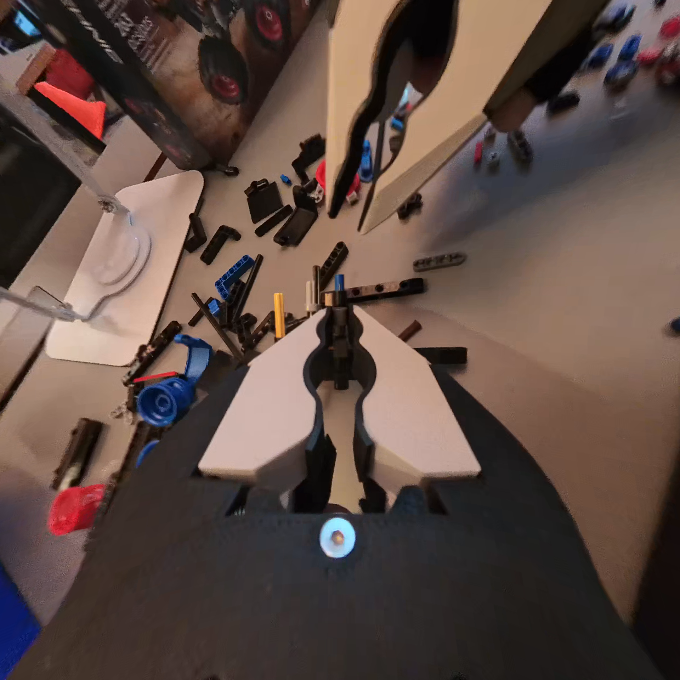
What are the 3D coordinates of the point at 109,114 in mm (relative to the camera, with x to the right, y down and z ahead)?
(-1954, -1909, 2419)

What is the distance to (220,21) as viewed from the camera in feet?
0.826

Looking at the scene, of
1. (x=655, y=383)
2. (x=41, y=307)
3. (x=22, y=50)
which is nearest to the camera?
(x=655, y=383)

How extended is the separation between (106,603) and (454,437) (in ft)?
0.232

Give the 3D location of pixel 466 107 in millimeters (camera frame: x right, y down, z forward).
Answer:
(45, -81, 100)

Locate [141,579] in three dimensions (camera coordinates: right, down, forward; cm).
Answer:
(-3.1, 3.7, 4.4)

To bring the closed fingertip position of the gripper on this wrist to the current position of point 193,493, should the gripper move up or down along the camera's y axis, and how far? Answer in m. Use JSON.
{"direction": "down", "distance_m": 0.047}

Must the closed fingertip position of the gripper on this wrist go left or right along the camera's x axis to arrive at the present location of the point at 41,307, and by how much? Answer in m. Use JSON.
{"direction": "left", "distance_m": 0.274}

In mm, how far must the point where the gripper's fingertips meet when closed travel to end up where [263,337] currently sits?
90

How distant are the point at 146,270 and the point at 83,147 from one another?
2885mm

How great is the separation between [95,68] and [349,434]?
352 millimetres

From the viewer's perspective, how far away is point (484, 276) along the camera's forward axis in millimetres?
173

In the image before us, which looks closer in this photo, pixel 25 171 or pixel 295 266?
pixel 295 266

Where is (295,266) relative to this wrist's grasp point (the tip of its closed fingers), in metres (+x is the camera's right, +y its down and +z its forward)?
(-0.036, -0.043, 0.077)

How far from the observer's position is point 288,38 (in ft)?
1.036

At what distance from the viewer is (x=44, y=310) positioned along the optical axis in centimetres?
26.7

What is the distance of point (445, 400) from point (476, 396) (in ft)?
0.284

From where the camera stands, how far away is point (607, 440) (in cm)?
13.0

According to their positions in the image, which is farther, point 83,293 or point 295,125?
point 83,293

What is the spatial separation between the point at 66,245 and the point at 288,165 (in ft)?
1.122

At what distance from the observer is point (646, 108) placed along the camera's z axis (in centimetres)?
16.8

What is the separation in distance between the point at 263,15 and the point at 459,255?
326mm

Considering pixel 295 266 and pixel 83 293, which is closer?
pixel 295 266

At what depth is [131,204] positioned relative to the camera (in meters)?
0.345

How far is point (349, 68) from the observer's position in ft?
0.358

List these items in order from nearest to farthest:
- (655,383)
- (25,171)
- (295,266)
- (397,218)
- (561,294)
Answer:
1. (655,383)
2. (561,294)
3. (397,218)
4. (295,266)
5. (25,171)

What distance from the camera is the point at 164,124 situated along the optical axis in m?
0.266
